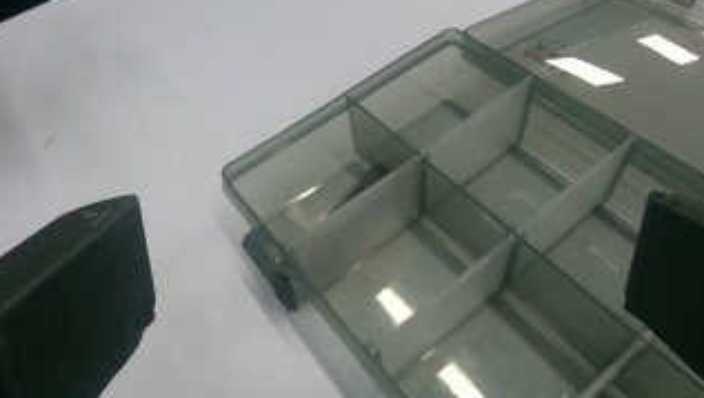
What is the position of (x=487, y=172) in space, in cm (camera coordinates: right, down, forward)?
(6.4, -1.2, 22.7)

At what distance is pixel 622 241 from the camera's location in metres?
0.198

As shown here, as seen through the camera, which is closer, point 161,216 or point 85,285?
point 85,285

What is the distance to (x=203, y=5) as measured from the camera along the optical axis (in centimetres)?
35.3

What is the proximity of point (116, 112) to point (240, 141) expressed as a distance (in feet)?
0.294

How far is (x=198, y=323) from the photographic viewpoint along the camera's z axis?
20.2cm

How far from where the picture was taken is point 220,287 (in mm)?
210

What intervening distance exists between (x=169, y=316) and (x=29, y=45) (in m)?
0.265

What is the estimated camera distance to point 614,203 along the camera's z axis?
0.207 m

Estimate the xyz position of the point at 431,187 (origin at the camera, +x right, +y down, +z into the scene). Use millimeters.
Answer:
(32, -4, 193)

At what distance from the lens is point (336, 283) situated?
20.3 centimetres

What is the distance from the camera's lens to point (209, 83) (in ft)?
0.976

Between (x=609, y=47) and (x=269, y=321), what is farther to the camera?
(x=609, y=47)

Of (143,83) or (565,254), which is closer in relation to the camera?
(565,254)

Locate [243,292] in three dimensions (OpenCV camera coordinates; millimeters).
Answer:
(-47, 40, 208)

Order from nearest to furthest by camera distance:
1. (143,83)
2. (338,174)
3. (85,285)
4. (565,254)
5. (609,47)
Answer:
(85,285) → (565,254) → (338,174) → (609,47) → (143,83)

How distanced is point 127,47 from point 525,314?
304mm

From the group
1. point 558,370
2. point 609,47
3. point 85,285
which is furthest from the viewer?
point 609,47

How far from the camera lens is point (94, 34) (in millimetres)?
349

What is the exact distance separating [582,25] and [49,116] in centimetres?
32.1

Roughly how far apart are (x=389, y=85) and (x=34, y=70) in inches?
10.31

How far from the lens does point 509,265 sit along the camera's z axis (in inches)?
6.78

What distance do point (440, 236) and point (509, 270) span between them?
41mm
